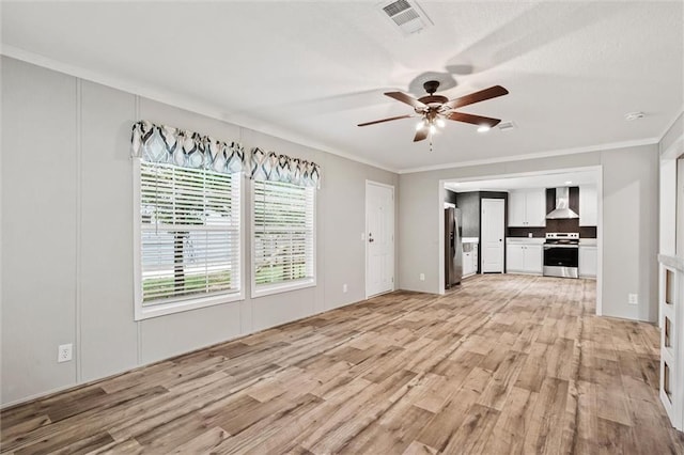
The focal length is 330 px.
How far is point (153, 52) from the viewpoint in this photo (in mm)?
2373

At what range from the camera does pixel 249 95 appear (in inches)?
122

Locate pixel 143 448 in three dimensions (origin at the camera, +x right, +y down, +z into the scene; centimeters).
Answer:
(-112, 124, 186)

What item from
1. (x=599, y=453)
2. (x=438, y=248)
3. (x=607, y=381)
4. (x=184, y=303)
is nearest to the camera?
(x=599, y=453)

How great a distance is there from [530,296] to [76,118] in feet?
22.8

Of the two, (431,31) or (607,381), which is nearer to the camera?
(431,31)

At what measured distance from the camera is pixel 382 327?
4.16m

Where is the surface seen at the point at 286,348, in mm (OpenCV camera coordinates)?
(-564, 1243, 3391)

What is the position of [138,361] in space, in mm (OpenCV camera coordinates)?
(-1784, 1175, 2898)

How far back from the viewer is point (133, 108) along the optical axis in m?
2.90

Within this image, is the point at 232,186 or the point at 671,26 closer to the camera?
the point at 671,26

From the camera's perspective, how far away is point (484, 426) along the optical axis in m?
2.07

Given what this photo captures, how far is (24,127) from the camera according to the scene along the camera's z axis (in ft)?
7.71

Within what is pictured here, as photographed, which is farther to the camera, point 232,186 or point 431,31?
point 232,186

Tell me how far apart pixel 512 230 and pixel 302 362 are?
8527 millimetres

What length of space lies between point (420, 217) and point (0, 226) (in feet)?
18.8

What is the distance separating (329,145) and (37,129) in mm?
3218

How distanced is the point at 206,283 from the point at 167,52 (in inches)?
85.0

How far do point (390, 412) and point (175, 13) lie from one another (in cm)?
284

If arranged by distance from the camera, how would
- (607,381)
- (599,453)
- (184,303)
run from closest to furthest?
(599,453) < (607,381) < (184,303)

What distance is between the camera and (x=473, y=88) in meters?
2.88

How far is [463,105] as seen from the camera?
2.54 m

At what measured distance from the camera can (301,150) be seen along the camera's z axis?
453 cm
